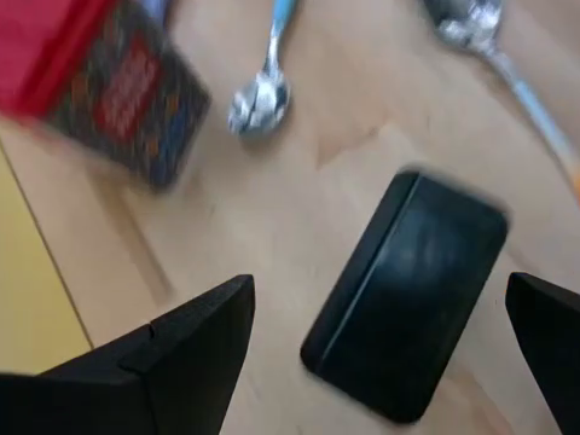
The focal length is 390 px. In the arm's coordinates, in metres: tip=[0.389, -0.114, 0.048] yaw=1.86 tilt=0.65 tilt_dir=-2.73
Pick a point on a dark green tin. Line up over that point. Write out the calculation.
Dark green tin: pixel (409, 294)
Spot straight below the gripper: (381, 289)
Gap right in the picture ~ 0.006 m
Gap up in the picture ~ -0.004 m
Picture right, in the arm's axes = (cos(yaw), sin(yaw)) = (cos(1.86), sin(1.86)) = (-0.285, 0.958)
Picture up, in the arm's axes = (-sin(yaw), cos(yaw)) = (-0.958, -0.285)
Move = gap right * picture right + gap up * picture up = 0.006 * (-0.285, 0.958) + (-0.004) * (-0.958, -0.285) = (0.002, 0.007) m
Goal = tip + move = (0.389, -0.114) + (0.002, 0.007) = (0.391, -0.107) m
Distance to move = sqrt(0.002**2 + 0.007**2) = 0.007 m
Already lined up (within 0.02 m)? 0.007 < 0.02, so yes
